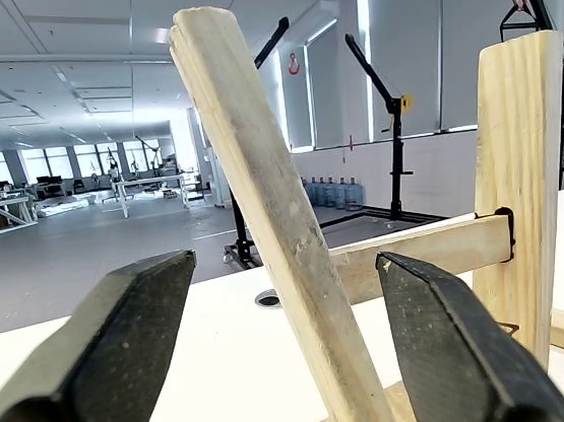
**Find the depth of the point at x=271, y=397.**
About 23.8 cm.

**The point at x=237, y=146 vs the point at x=210, y=372: is the first one farther from the camera?**
No.

**Determine whether the point at x=136, y=306 is positioned at a distance of less than 2.7 cm from the camera.**
No.

**How far does the camera sit from the point at x=148, y=381?**
About 6.7 cm.

**Not the pixel distance, the real one: how far is the point at x=210, y=372 from the point at x=362, y=379?**
About 21.1 cm.

